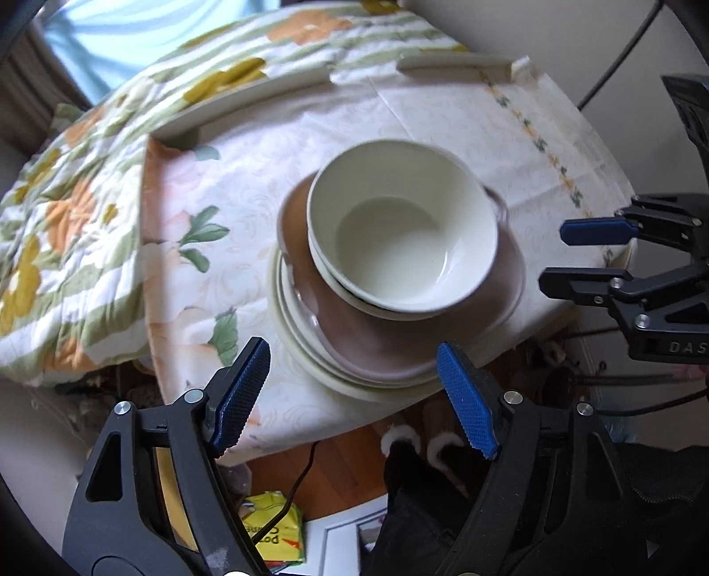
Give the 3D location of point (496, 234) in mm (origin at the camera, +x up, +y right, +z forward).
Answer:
(23, 87, 151)

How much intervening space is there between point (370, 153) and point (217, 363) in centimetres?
21.9

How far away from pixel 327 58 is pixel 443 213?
71.4 centimetres

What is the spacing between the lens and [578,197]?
0.952 ft

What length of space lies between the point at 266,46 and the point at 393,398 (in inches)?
38.67

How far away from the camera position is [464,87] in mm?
341

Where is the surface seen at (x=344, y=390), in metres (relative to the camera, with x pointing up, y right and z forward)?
(-0.087, -0.008, 0.187)

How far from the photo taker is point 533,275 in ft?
0.826

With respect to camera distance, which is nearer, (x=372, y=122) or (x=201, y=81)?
(x=372, y=122)

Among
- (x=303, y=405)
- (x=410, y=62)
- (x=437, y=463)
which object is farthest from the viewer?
(x=437, y=463)

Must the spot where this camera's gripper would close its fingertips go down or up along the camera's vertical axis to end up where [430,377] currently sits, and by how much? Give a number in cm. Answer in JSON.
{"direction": "down", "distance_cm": 4.1}

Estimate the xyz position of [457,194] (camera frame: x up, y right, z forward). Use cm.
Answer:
(5.4, 7.3, 18.0)

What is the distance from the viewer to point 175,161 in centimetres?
28.4

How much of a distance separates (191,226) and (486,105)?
0.440 meters

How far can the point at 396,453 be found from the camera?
69.1 cm

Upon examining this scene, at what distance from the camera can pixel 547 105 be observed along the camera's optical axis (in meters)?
0.329

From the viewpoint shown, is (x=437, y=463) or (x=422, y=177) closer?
(x=422, y=177)

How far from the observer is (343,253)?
0.192m

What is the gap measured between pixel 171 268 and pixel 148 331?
0.240 ft

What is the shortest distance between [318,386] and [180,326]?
0.484ft

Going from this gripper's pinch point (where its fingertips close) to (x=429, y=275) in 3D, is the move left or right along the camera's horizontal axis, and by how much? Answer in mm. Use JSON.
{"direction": "right", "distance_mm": 53}

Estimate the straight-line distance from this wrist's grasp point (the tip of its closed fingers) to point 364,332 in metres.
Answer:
0.031

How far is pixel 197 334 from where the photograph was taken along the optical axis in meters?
0.226

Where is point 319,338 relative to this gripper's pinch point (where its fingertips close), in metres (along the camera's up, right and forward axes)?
(-0.005, -0.021, 0.029)

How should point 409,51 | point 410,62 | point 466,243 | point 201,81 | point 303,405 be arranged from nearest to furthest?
point 466,243, point 303,405, point 410,62, point 201,81, point 409,51

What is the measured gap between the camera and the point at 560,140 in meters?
0.324

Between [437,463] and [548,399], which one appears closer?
[548,399]
